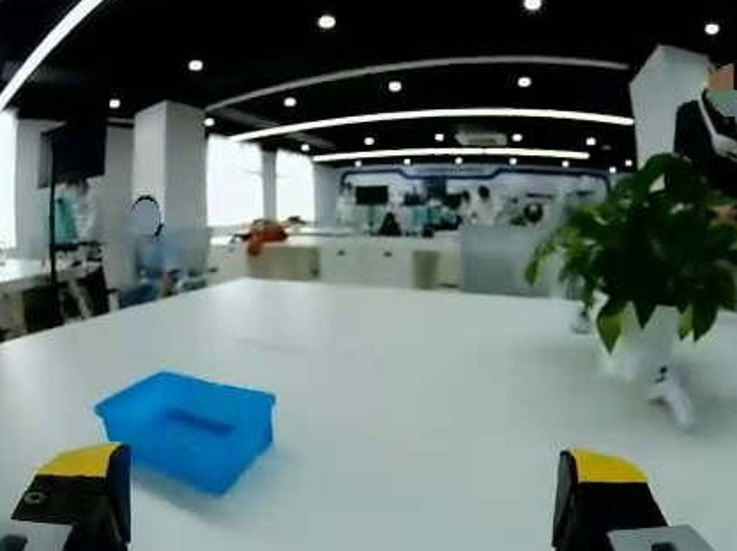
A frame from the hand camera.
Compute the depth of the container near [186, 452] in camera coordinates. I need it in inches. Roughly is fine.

~11 inches.

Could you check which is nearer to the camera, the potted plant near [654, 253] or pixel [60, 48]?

The potted plant near [654, 253].

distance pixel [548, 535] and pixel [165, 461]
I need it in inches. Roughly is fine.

~13 inches.

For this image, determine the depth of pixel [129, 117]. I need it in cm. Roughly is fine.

~375 centimeters.

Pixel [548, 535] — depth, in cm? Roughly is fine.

~22 centimeters.

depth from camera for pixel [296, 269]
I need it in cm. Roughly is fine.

~324 centimeters.

